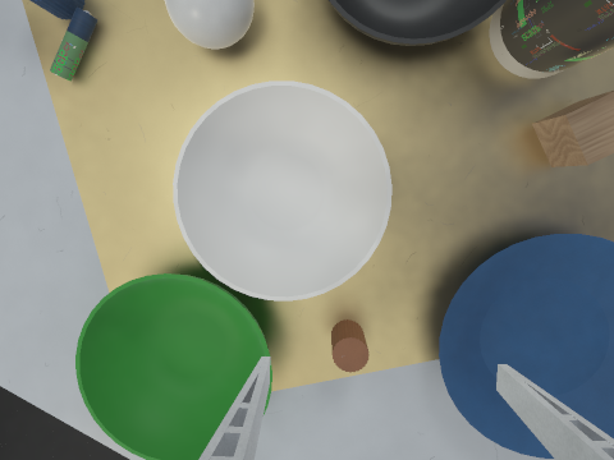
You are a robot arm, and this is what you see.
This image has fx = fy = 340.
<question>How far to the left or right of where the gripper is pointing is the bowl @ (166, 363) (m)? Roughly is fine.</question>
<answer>0.14 m left or so.</answer>
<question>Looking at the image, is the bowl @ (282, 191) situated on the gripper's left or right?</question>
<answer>left</answer>
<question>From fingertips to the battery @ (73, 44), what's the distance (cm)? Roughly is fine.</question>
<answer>Approximately 29 cm.</answer>
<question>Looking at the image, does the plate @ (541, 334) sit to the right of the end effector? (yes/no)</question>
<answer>Yes</answer>
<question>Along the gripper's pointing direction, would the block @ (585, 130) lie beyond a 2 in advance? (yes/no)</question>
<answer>Yes</answer>
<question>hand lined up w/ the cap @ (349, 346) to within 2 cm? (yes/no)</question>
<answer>No</answer>
